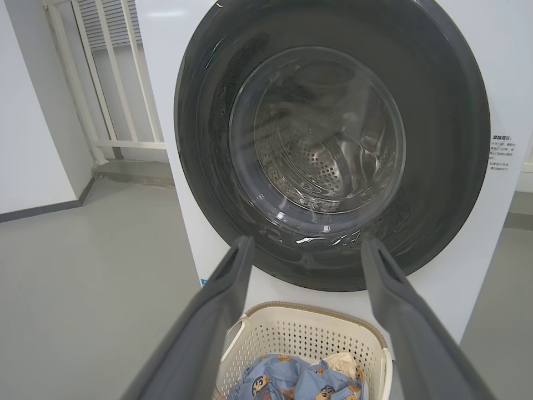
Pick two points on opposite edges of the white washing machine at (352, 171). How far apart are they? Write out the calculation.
Real span ~ 57.4 cm
Endpoints: (172, 171), (519, 171)
Span in the image = 519 - 172 = 347 px
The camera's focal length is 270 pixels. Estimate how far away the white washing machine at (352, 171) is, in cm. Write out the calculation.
Depth = focal length * real span / span in the image = 270 * 57.4 / 347 = 44.7 cm
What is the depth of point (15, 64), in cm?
110.8
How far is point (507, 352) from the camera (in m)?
0.593
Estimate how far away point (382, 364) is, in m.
0.451
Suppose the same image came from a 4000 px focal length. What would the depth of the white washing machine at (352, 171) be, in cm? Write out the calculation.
Depth = focal length * real span / span in the image = 4000 * 57.4 / 347 = 661.7 cm
